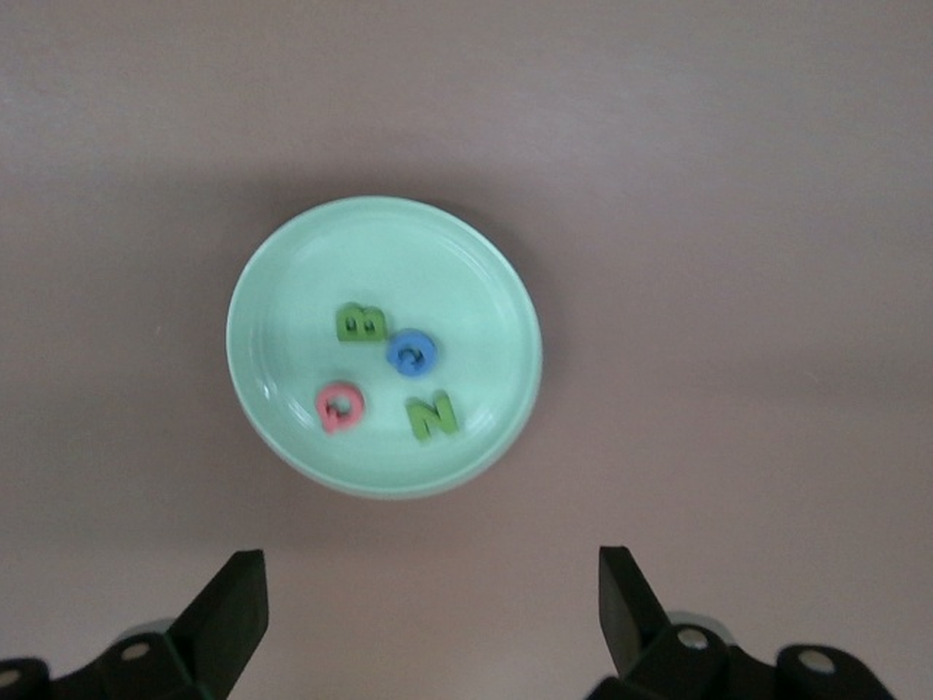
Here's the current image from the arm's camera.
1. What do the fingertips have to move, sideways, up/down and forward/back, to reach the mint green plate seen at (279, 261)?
left 10.4 cm, up 9.3 cm and forward 19.2 cm
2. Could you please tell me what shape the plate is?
Round
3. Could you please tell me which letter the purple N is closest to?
The N is actually green rather than purple, and the blue letter is closest to it.
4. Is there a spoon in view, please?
No, there is no spoon in view.
